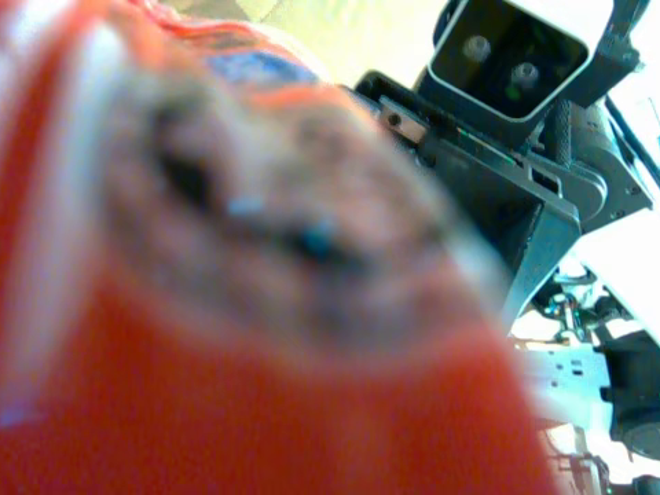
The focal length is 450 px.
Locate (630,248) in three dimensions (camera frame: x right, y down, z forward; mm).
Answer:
(186, 0, 285)

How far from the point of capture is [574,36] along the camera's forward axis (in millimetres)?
137

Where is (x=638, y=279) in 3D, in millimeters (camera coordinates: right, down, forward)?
(200, 21, 298)

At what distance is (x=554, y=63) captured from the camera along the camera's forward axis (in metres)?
0.146

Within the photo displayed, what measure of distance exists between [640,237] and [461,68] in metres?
0.193

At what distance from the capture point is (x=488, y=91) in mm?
165

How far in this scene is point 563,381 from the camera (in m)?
0.397

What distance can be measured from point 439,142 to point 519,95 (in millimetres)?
31

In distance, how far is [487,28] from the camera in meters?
0.145

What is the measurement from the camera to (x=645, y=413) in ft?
1.189

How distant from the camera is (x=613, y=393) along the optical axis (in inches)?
15.00

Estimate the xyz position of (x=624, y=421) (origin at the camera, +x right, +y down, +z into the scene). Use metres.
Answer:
(0.238, 0.141, 0.370)

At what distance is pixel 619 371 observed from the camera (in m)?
0.390

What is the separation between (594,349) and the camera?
0.412 metres
